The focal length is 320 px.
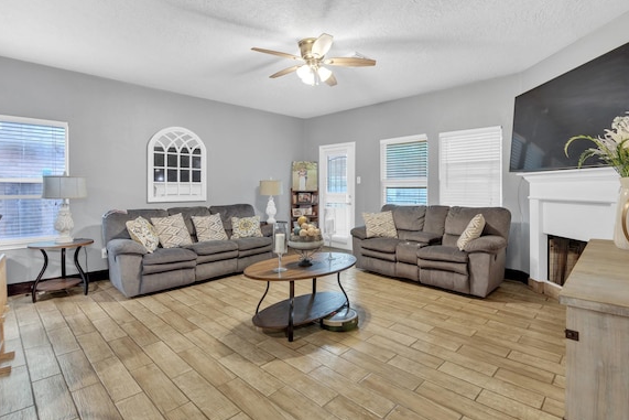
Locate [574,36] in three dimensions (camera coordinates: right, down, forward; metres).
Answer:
(2.62, -1.74, 3.05)

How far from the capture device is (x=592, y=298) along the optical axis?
900 mm

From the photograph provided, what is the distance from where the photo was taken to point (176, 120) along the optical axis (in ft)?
16.7

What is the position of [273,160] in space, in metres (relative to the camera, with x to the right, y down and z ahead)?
(-0.80, -1.00, 6.43)

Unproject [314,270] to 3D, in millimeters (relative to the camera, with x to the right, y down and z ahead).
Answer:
(5, 512, 2739)

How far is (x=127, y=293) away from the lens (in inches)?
145

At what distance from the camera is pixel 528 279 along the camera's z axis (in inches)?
153

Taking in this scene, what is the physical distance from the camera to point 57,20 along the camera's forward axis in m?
2.92

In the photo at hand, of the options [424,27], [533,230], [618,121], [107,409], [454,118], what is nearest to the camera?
[618,121]

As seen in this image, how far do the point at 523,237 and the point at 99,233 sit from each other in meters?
5.64

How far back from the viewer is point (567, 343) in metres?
0.95

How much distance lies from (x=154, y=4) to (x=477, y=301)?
13.6 feet

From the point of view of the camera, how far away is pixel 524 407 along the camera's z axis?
176 centimetres

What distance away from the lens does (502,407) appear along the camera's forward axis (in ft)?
5.81

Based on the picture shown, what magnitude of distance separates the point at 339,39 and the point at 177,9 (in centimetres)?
146

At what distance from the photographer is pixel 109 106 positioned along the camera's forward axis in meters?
4.49

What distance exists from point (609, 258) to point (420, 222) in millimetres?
3228

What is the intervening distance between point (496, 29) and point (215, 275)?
4223mm

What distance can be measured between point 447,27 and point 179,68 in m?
3.15

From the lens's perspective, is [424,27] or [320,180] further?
[320,180]

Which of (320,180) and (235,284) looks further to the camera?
(320,180)

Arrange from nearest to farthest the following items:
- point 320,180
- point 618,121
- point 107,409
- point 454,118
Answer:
point 618,121 → point 107,409 → point 454,118 → point 320,180

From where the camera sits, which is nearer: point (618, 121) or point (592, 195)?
point (618, 121)
